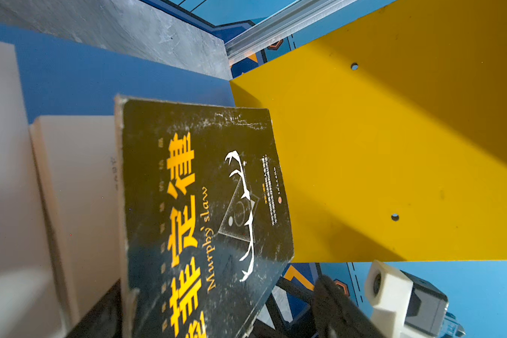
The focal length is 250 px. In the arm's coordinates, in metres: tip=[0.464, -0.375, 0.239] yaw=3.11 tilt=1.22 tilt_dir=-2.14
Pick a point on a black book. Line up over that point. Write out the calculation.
Black book: pixel (208, 253)
Going straight down, the gripper lands at: (191, 292)
Error right in the image ≈ 0.012 m
Error up in the image ≈ 0.015 m
Image right, in the arm's axes = (cos(yaw), sin(yaw)) = (cos(3.11), sin(3.11)) = (-1.000, 0.032)
Image up, in the arm's axes = (-sin(yaw), cos(yaw)) = (-0.032, -1.000)
Move = error right · image right + error up · image up = 0.012 · (-1.000, 0.032) + 0.015 · (-0.032, -1.000) = (-0.012, -0.015) m
Target = tip + move = (0.464, -0.375) + (-0.012, -0.015) = (0.452, -0.390) m
Length of the move = √((-0.012)² + (-0.015)²) = 0.019 m
Lined up already (within 0.02 m)? 0.019 < 0.02, so yes
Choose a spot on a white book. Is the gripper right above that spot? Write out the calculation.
White book: pixel (73, 142)
Going straight down, the gripper lands at: (191, 292)
Error right in the image ≈ -0.048 m
Error up in the image ≈ 0.052 m
Image right, in the arm's axes = (cos(yaw), sin(yaw)) = (cos(3.11), sin(3.11)) = (-1.000, 0.032)
Image up, in the arm's axes = (-sin(yaw), cos(yaw)) = (-0.032, -1.000)
Move = error right · image right + error up · image up = -0.048 · (-1.000, 0.032) + 0.052 · (-0.032, -1.000) = (0.046, -0.054) m
Target = tip + move = (0.464, -0.375) + (0.046, -0.054) = (0.510, -0.429) m
Length of the move = √(0.046² + (-0.054)²) = 0.071 m
Lined up (within 0.02 m)? 0.071 ≥ 0.02, so no
